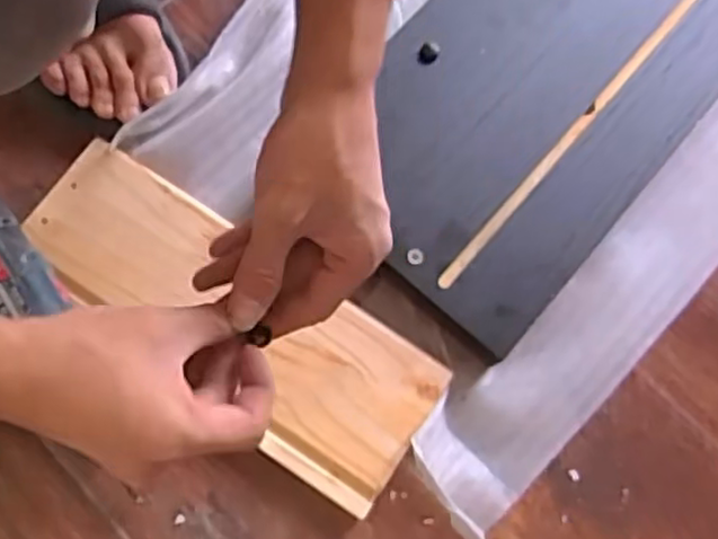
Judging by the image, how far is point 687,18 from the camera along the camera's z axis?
1.952 feet

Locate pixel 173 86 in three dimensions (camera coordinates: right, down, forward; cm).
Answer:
(-13.5, -13.0, 52.8)

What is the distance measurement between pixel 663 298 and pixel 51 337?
0.417m

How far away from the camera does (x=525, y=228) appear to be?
0.528m

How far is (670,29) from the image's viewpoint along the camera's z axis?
1.928 feet

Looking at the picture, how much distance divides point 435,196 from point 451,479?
0.621ft

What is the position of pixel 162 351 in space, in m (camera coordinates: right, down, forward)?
(-0.094, 0.039, 0.347)

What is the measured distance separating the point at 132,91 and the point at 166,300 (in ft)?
0.489

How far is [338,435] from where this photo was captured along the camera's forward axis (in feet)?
1.585

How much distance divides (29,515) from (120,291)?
6.05 inches

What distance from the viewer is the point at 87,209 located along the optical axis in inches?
19.95

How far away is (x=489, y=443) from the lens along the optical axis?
50.8 centimetres

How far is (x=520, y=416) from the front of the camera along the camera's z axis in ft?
1.691

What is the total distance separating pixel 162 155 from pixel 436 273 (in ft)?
0.688

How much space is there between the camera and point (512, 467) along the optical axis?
19.91 inches

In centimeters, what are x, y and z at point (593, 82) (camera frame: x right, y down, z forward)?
(16.6, -13.4, 56.5)

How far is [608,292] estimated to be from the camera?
54.8 centimetres
